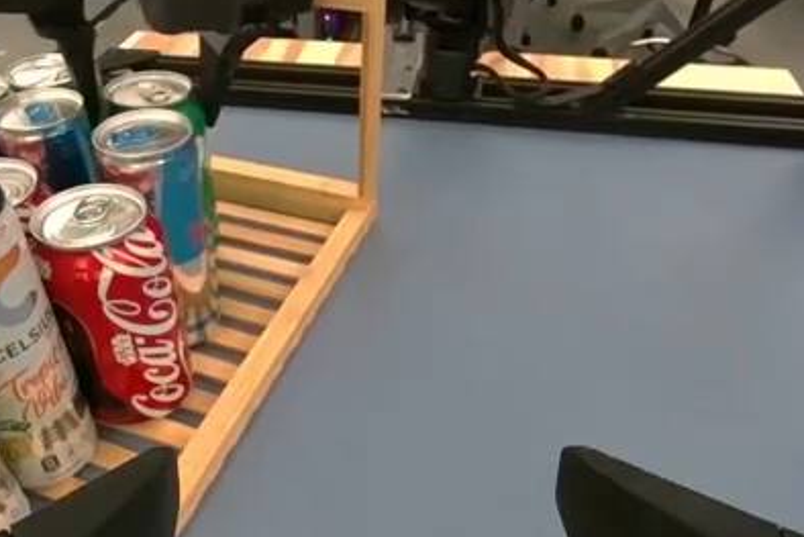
Taken left-right from the claw, the Coke can at column 101, row 250 is located 0.10 m left.
The arm's lateral step to align the jaws with the blue-tabbed can at column 145, row 148 is 0.09 m left.
To point right at the green can at column 154, row 88, I need to shift 0.10 m left and 0.07 m up.
